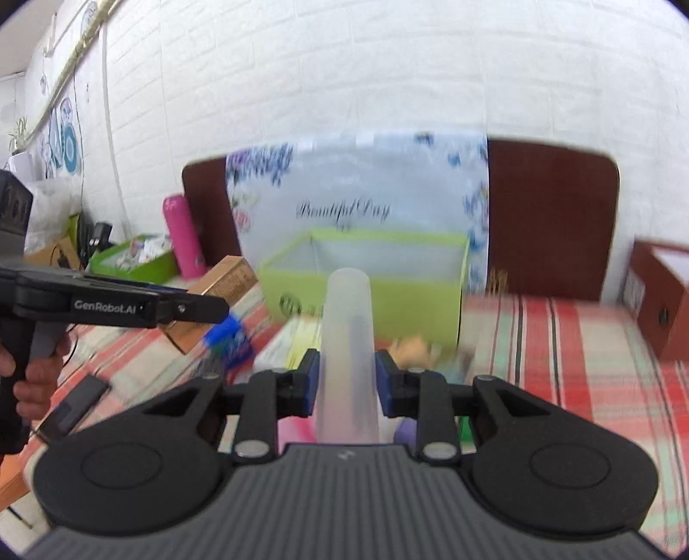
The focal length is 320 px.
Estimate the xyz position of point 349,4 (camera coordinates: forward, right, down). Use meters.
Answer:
(0.383, 0.007, -0.451)

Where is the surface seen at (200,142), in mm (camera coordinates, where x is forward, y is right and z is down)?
(619, -321, -304)

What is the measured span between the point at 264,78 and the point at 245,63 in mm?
61

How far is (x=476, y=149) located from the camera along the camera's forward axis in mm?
405

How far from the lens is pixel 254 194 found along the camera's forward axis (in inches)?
23.11

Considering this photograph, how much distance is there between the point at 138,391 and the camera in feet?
1.154

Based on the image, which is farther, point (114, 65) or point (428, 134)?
point (114, 65)

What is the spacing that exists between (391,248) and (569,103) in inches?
14.82

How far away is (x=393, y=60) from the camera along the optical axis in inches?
16.09

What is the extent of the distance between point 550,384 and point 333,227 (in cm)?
41.4

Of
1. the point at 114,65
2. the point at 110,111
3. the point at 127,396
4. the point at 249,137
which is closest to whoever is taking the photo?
the point at 127,396

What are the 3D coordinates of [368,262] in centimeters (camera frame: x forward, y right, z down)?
(54.2, 4.0, -2.8)

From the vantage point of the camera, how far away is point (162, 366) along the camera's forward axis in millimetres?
398

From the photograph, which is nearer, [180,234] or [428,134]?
[428,134]

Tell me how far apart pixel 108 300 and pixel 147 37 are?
88.1cm

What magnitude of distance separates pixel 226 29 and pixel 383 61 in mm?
352

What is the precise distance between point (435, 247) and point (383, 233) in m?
0.087

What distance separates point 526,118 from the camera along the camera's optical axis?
0.370 m

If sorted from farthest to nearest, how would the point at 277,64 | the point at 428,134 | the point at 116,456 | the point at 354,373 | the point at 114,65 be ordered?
the point at 114,65 → the point at 277,64 → the point at 428,134 → the point at 354,373 → the point at 116,456

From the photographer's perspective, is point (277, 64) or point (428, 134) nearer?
point (428, 134)

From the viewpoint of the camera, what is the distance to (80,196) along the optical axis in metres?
0.975

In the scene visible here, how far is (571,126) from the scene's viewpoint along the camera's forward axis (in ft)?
1.126

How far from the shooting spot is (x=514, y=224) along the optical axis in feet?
1.396
